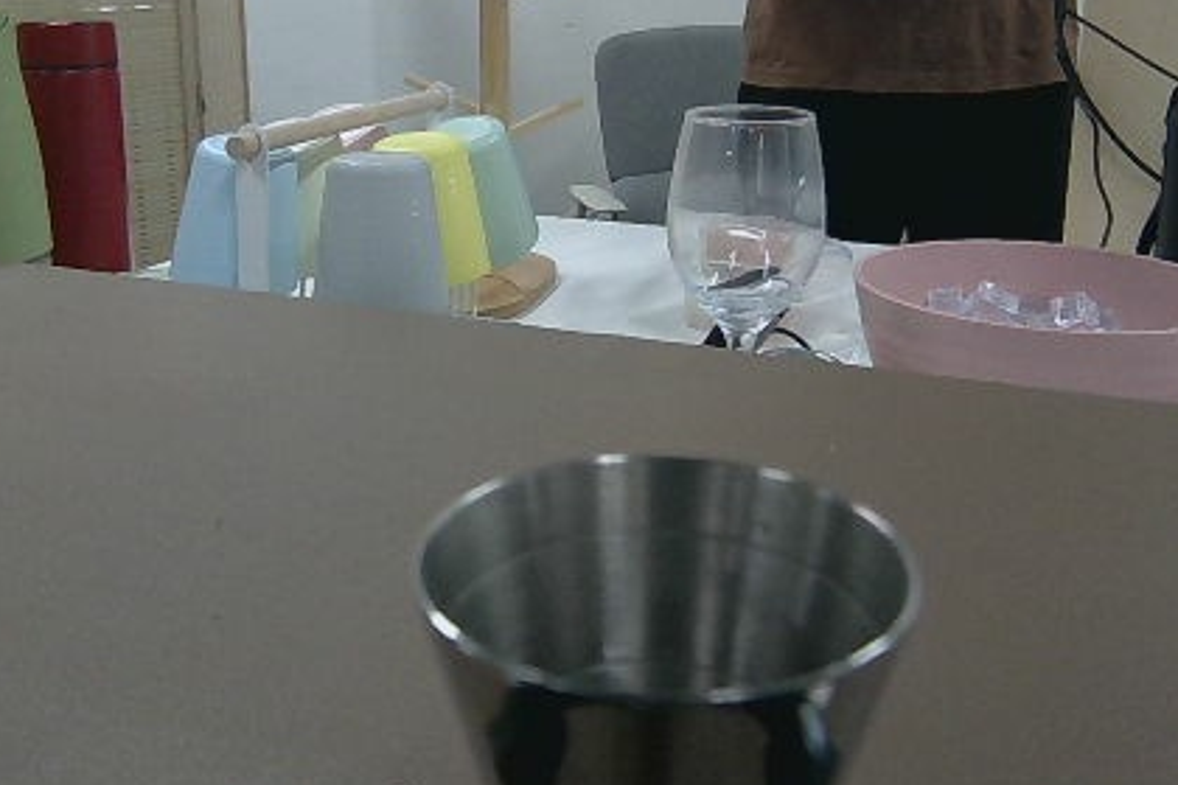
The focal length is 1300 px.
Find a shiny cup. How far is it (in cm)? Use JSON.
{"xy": [666, 632], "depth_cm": 14.6}
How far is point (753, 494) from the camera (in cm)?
14.2
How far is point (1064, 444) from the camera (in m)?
0.456
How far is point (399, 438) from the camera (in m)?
0.461
